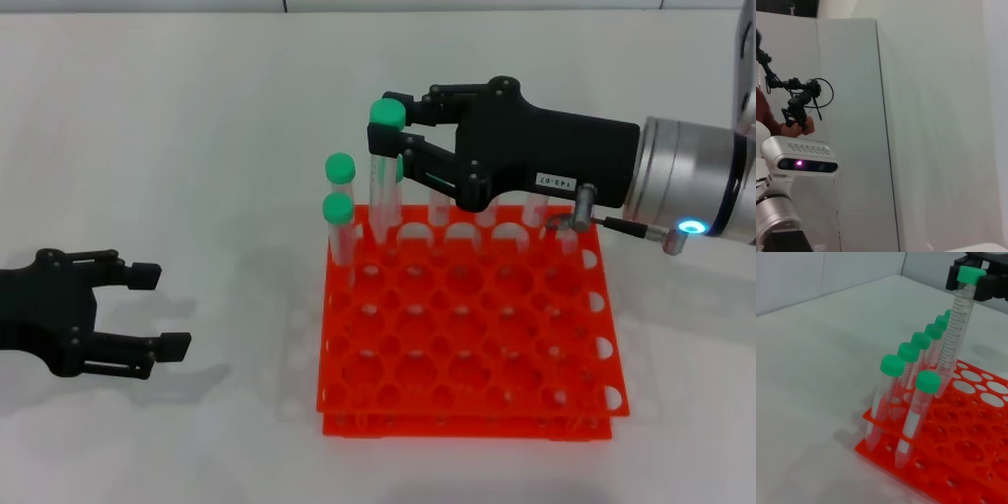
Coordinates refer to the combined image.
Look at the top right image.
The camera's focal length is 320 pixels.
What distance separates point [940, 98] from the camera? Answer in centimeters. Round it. Its depth is about 139 centimeters.
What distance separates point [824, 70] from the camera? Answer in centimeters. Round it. Its depth is about 198 centimeters.
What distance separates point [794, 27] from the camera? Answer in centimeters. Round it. Its depth is about 193 centimeters.
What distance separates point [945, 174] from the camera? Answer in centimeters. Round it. Its depth is about 140 centimeters.
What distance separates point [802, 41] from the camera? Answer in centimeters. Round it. Its depth is about 195 centimeters.
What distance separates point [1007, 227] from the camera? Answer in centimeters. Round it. Its depth is about 71 centimeters.
